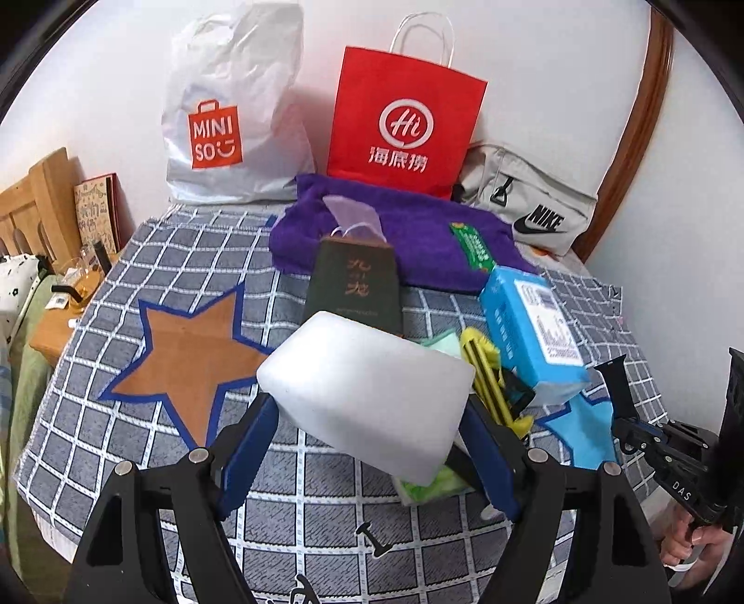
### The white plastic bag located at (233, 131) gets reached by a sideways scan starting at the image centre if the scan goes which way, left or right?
Left

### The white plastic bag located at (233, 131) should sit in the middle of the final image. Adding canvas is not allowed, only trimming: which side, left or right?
Right

